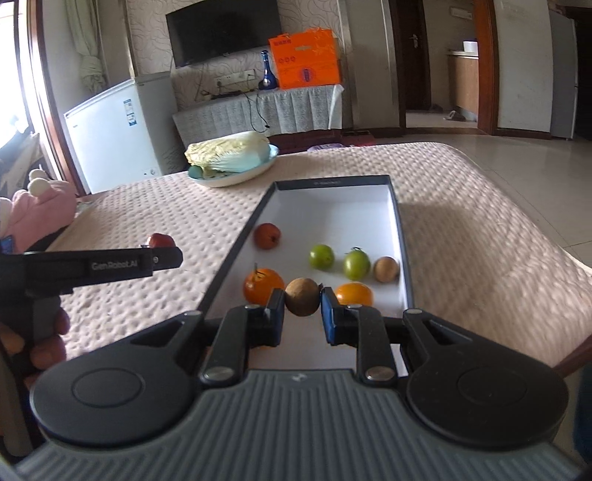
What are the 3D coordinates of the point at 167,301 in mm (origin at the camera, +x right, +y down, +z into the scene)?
(-152, 85, 281)

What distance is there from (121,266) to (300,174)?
0.413 metres

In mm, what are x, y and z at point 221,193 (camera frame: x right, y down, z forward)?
(-147, -64, 500)

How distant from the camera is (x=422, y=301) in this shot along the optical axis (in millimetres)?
231

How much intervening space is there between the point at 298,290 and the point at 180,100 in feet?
8.002

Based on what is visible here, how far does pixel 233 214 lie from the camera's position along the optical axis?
42.8cm

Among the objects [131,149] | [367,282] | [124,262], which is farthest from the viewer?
[131,149]

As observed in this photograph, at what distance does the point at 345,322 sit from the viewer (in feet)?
0.306

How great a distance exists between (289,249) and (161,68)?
7.829 feet

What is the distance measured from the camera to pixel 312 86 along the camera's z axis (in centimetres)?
158.2

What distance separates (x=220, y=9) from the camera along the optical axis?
5.031ft

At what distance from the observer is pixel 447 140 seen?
200.1 centimetres

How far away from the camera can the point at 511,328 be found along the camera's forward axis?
17.4cm

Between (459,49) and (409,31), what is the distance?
2.295 ft

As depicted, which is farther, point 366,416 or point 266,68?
point 266,68

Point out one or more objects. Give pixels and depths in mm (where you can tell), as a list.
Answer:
- brown fruit [302, 296]: 124 mm
- white freezer [122, 130]: 1559 mm
- box [367, 219]: 353 mm
- red fruit [267, 236]: 320 mm
- pink plush toy [33, 207]

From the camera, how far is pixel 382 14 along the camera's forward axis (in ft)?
5.087

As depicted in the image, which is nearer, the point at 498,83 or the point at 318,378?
the point at 318,378
